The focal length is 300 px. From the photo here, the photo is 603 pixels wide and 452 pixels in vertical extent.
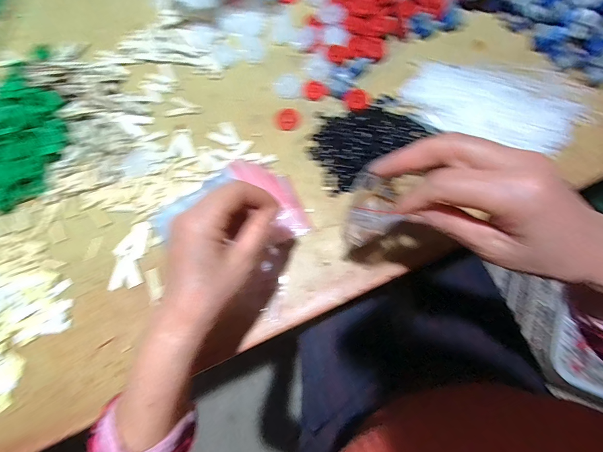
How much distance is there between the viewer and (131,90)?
426mm

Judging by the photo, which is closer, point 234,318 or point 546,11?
point 234,318

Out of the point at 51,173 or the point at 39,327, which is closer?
the point at 39,327

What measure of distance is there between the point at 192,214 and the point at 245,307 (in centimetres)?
15.2

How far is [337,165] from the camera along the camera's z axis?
37.9 cm

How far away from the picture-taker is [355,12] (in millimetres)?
437

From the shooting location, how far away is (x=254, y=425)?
925 mm

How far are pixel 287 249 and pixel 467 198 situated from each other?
0.22 meters

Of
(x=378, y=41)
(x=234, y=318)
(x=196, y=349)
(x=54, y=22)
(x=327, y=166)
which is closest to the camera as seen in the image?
(x=196, y=349)

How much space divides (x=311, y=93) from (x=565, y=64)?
0.34m

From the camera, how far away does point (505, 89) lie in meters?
0.40

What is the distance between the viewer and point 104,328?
1.118 ft

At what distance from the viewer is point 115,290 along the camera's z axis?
1.155ft

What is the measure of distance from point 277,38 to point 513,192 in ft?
1.35

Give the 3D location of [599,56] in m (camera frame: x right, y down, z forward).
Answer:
(0.394, -0.225, 0.401)

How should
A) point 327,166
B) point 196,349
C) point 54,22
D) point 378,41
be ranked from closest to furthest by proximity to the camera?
1. point 196,349
2. point 327,166
3. point 378,41
4. point 54,22

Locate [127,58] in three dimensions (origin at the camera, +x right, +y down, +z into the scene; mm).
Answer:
(-255, -247, 446)

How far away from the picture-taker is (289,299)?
1.114 feet

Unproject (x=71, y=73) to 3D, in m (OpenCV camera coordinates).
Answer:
(-0.320, -0.212, 0.421)

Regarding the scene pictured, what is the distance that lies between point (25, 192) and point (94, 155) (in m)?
0.10

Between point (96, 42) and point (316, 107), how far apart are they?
362mm

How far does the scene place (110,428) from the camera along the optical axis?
0.22 meters
